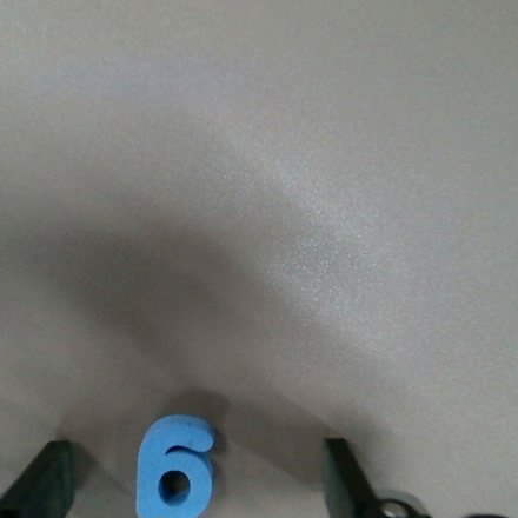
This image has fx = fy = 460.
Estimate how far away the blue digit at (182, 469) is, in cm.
14.3
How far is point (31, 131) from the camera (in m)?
0.13
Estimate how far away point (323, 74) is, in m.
0.13
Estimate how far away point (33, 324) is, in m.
0.14
